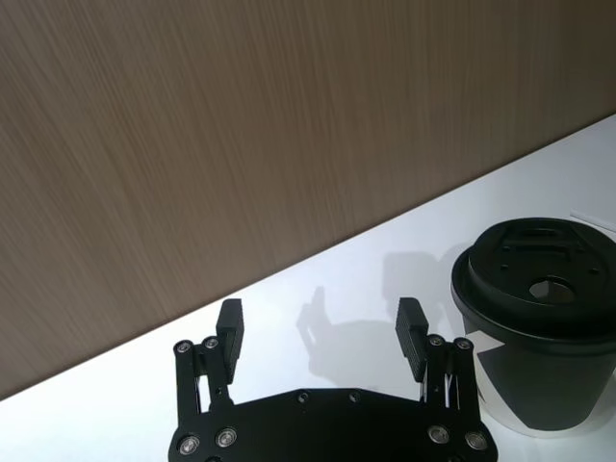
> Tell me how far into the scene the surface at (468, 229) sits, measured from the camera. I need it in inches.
16.4 inches
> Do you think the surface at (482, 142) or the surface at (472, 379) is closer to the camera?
the surface at (472, 379)
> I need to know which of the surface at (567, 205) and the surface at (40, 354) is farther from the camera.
the surface at (567, 205)
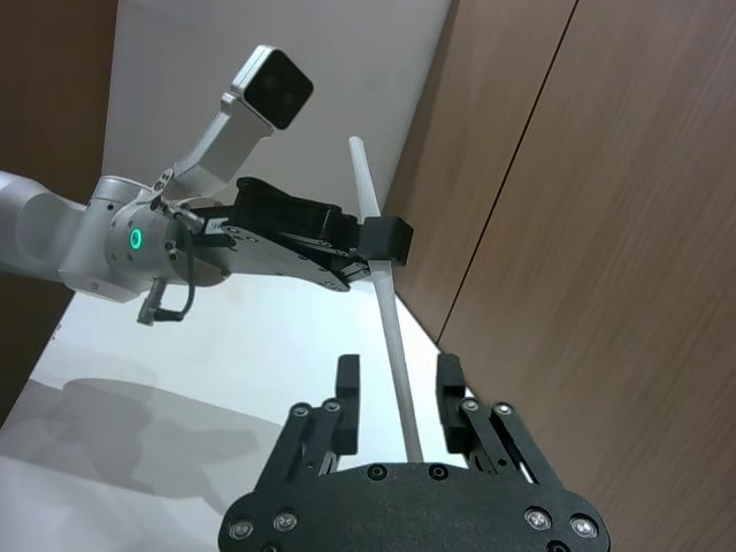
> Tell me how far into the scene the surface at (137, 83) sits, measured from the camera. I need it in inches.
29.4 inches
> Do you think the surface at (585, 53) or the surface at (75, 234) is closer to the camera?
the surface at (75, 234)
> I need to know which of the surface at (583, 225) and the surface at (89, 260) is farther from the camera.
the surface at (583, 225)
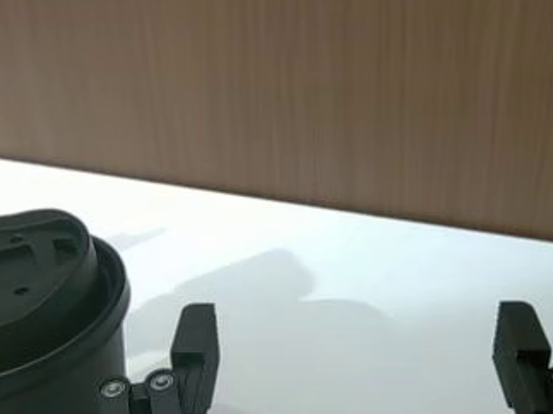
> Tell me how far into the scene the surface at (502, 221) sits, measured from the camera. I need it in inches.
17.0 inches
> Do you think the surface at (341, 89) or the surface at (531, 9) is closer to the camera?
the surface at (531, 9)
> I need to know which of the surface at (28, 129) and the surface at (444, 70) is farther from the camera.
the surface at (28, 129)
